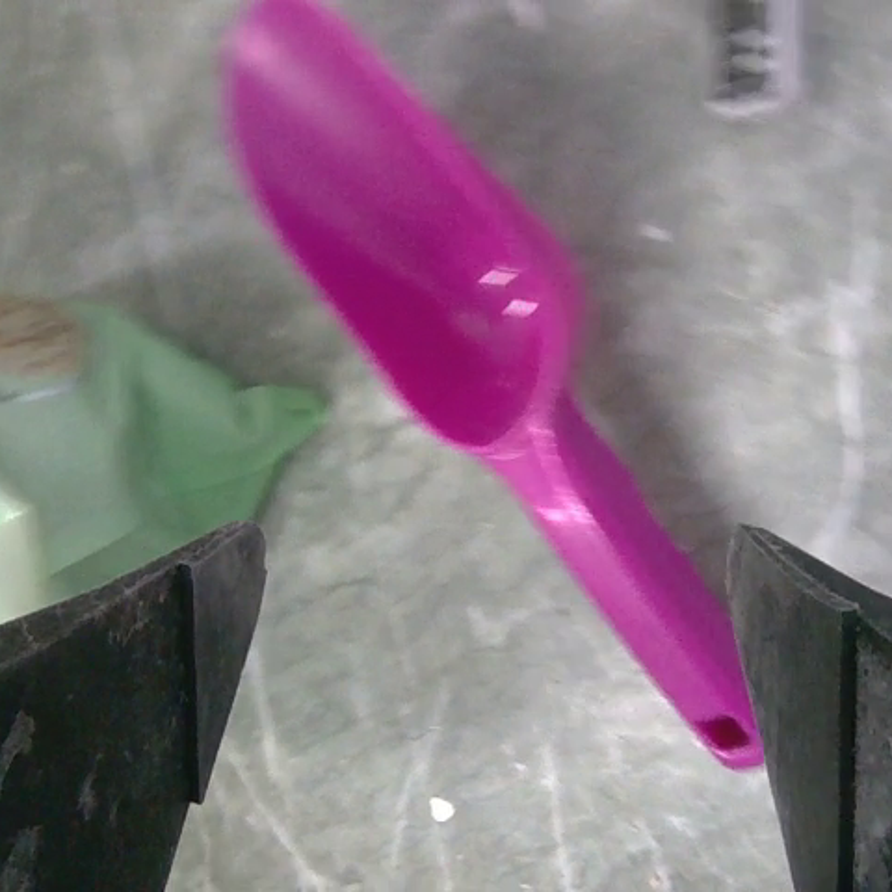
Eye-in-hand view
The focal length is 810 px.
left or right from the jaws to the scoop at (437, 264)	left
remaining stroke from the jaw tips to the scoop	8.3 centimetres
